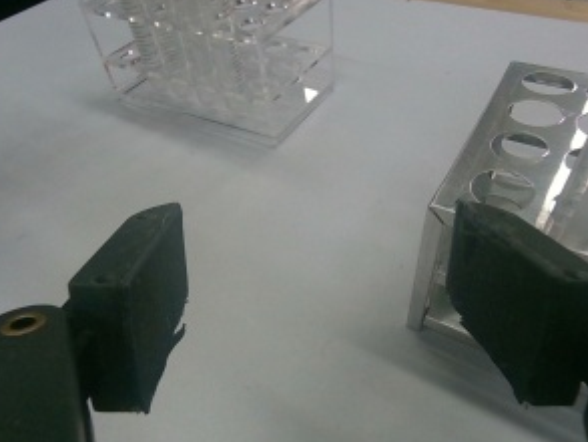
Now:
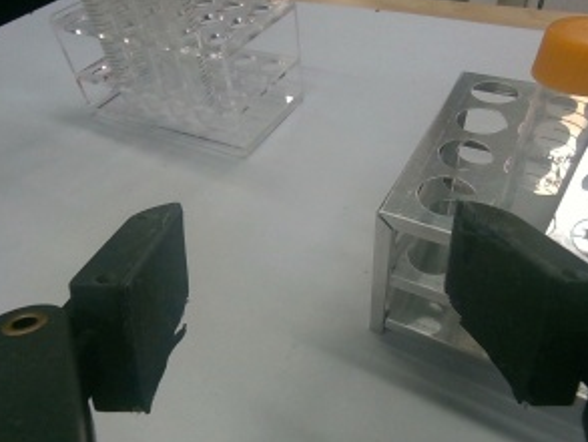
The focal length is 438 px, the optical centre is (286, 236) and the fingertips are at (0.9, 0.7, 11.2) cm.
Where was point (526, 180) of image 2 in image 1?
out of view
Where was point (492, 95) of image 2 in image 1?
[545, 87]
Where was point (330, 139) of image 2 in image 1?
[363, 130]
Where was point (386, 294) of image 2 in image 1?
[428, 290]
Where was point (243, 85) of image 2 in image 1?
[275, 72]
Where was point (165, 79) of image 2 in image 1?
[194, 65]
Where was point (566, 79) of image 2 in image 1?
out of view
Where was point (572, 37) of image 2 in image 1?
out of view
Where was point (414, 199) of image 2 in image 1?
[467, 193]
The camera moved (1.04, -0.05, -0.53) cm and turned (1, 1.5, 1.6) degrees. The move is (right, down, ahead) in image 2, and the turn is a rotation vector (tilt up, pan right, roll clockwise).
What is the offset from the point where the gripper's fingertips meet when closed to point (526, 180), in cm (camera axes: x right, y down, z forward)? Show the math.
Same point in image 1: out of view, so can't triangulate
Depth by eye ≈ 12.1 cm
Right of the camera = (x - centre x) · depth / focal length = (526 - 286) · 12.1 / 438 = 6.6 cm
Down from the camera = (y - centre y) · depth / focal length = (180 - 236) · 12.1 / 438 = -1.5 cm
From the fingertips = (right, down, depth) - fingertips = (6.6, -1.5, 12.1) - (0.9, 0.7, 11.2) = (5.7, -2.2, 0.9) cm
Would closing now pinch that exact spot? no
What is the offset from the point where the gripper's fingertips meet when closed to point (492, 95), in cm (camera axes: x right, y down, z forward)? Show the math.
Same point in image 1: (545, 87)
Lens distortion: small
With the camera's turn undone = (545, 87) rotated by (-1, -1.5, -1.6) degrees = (524, 91)
Parallax in x = 524 - 492 = 32 px
Pixels from centre = 524 - 286 = 238 px
Depth = (focal length · move right - pixels from centre · move ahead) / parallax = (438 · 1.04 - 238 · (-0.53)) / 32 = (455.52 - (-126.14)) / 32 = 581.66 / 32 = 18.2 cm
Right of the camera = (x - centre x) · depth / focal length = (492 - 286) · 18.2 / 438 = 8.6 cm
Down from the camera = (y - centre y) · depth / focal length = (95 - 236) · 18.2 / 438 = -5.9 cm
From the fingertips = (right, down, depth) - fingertips = (8.6, -5.9, 18.2) - (0.9, 0.7, 11.2) = (7.7, -6.6, 7.0) cm
Would closing now pinch that exact spot? no
